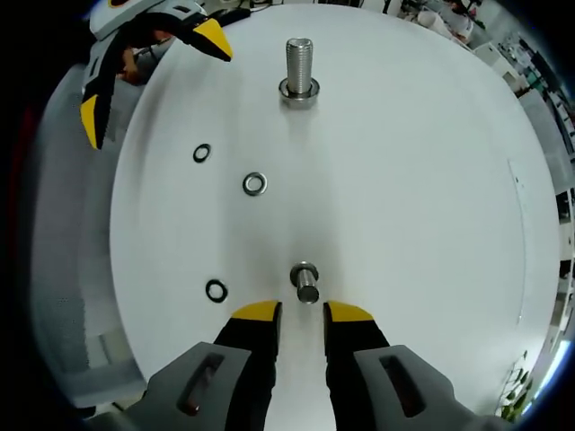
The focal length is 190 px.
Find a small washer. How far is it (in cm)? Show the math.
Pixel: (252, 192)
Edges: (254, 172), (254, 196)
Apparent span = 196 - 172 = 24 px
True span ≈ 1.9 cm
Distance from the camera = focal length · true span / apparent span = 190 · 1.9 / 24 = 15.0 cm
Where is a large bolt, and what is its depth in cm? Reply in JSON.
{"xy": [298, 89], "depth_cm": 13.3}
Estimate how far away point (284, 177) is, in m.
0.143
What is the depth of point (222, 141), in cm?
15.0
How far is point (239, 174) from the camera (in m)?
0.145
